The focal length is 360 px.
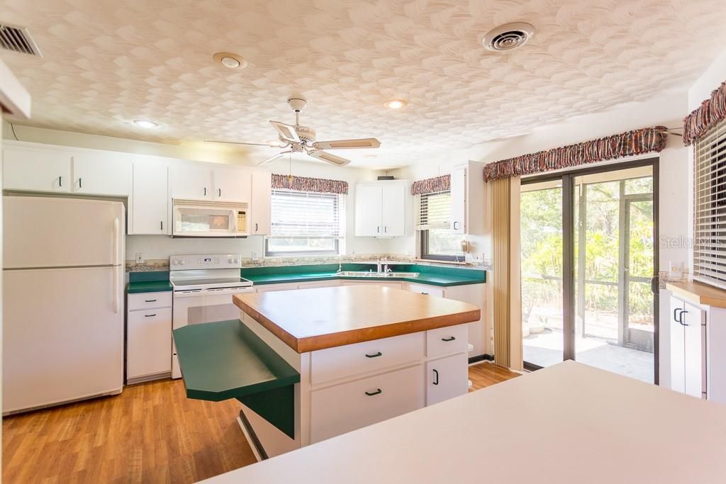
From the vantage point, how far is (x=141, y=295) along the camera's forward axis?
337 centimetres

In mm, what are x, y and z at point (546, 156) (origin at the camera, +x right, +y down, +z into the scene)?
(1689, -784, 3344)

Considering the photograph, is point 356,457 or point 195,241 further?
point 195,241

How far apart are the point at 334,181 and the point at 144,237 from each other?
93.6 inches

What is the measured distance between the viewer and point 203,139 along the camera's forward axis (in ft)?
12.3

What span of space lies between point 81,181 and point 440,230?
3.95 m

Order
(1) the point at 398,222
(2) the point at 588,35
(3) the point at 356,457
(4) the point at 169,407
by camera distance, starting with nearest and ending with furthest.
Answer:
(3) the point at 356,457
(2) the point at 588,35
(4) the point at 169,407
(1) the point at 398,222

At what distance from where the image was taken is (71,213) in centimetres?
291

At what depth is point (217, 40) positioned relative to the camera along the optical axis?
194 centimetres

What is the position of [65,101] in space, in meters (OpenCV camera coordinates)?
(-2.28, -1.07, 2.78)

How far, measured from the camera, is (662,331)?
107 inches

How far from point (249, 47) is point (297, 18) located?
0.40 m

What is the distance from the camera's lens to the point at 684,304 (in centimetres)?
220

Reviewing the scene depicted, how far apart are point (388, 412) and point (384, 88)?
206 centimetres

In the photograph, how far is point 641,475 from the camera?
2.21 feet

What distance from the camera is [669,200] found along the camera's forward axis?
2.65 meters

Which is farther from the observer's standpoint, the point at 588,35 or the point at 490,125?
the point at 490,125

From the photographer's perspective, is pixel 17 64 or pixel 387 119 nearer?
pixel 17 64

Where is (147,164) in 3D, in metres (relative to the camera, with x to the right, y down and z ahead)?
(-2.17, -0.78, 3.64)

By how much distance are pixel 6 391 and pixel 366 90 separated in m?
3.52

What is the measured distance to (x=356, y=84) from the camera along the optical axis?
248 centimetres

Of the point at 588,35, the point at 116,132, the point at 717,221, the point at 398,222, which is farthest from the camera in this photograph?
the point at 398,222

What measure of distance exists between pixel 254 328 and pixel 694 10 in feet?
8.80
